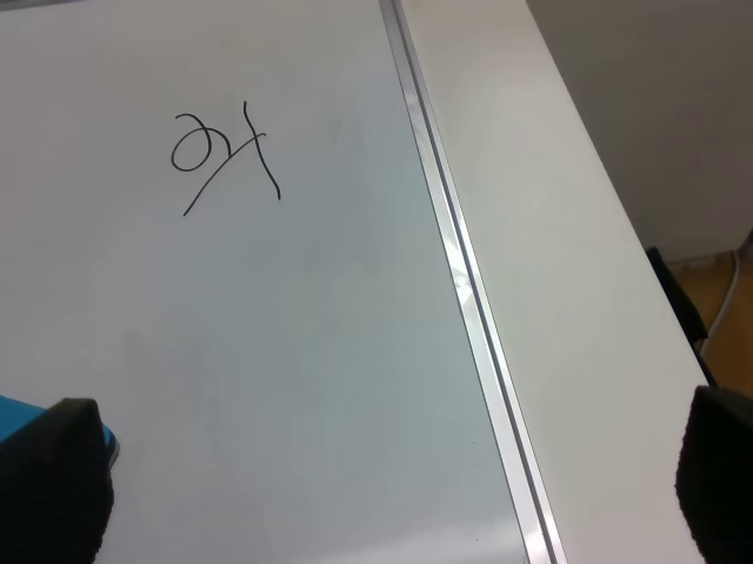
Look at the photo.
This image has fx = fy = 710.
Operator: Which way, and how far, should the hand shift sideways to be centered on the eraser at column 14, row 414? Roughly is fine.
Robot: That's 201 millimetres left.
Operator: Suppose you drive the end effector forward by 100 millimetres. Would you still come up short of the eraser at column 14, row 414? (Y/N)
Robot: Y.
